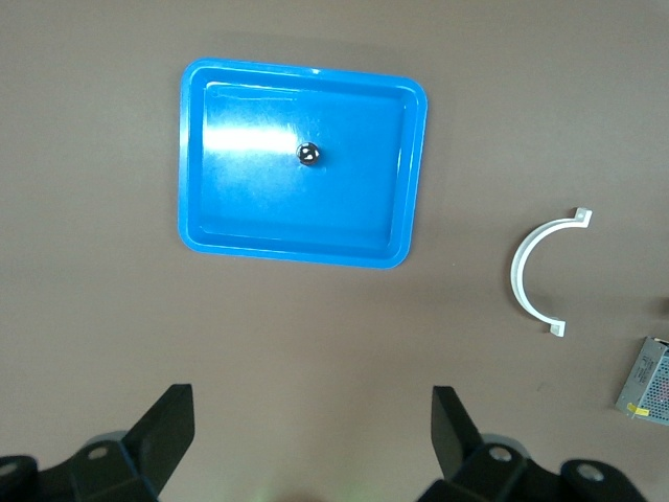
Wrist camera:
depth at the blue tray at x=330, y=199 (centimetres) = 59.7
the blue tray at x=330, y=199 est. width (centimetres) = 33.3
